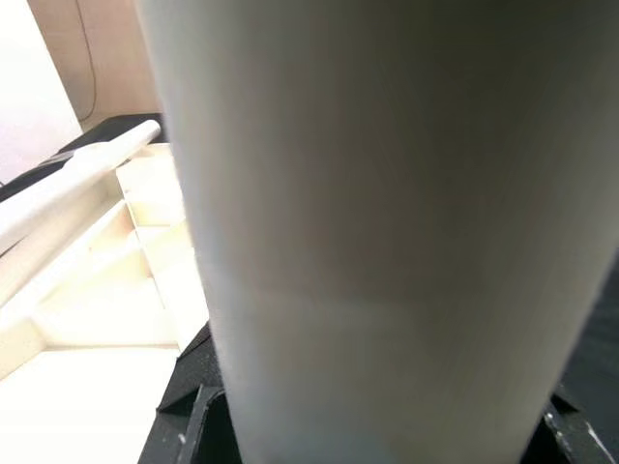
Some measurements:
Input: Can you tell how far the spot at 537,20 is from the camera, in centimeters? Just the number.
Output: 3.6
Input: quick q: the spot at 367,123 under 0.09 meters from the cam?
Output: Yes.
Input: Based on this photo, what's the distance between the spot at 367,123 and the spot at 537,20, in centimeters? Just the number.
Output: 1.8
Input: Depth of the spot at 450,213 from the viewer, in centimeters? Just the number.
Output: 4.3
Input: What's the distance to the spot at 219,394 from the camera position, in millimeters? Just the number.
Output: 63
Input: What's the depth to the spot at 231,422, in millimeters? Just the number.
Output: 66
